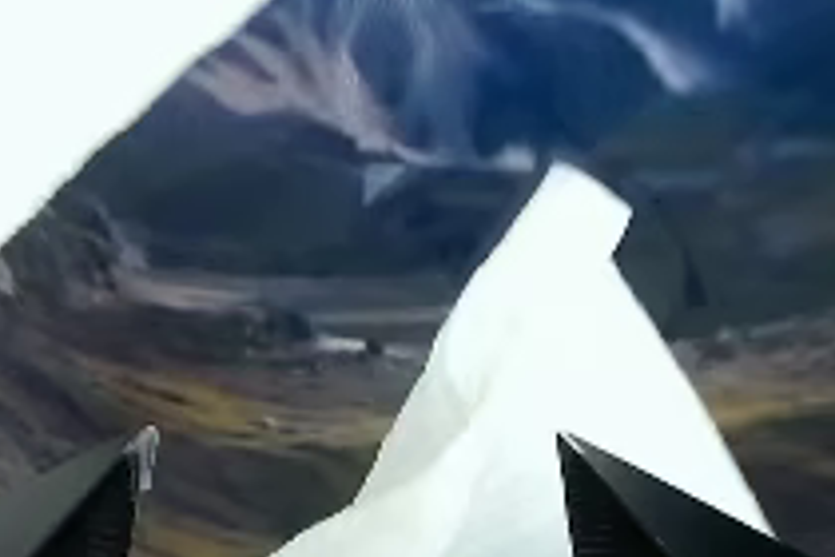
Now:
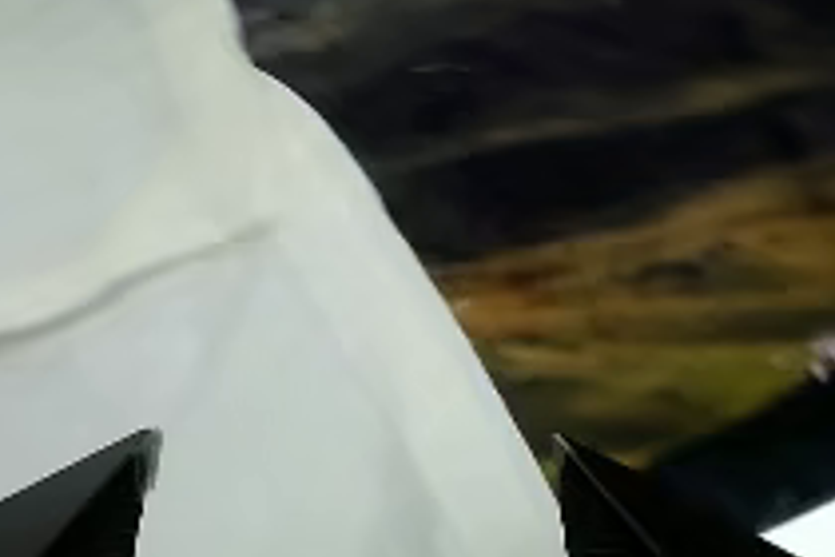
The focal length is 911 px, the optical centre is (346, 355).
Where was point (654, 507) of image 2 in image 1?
on the gripper
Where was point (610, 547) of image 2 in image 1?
on the gripper
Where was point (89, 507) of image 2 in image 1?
on the gripper
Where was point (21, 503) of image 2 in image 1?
on the gripper
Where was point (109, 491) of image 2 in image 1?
on the gripper
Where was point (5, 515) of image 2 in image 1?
on the gripper
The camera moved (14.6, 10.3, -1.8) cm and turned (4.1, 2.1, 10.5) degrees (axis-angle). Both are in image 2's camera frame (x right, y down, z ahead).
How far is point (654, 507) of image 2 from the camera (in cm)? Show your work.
Same point in image 1: it moves with the camera, so can't triangulate
Depth ≈ 9.4 cm
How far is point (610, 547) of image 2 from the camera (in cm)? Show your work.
Same point in image 1: it moves with the camera, so can't triangulate
Depth ≈ 9.7 cm
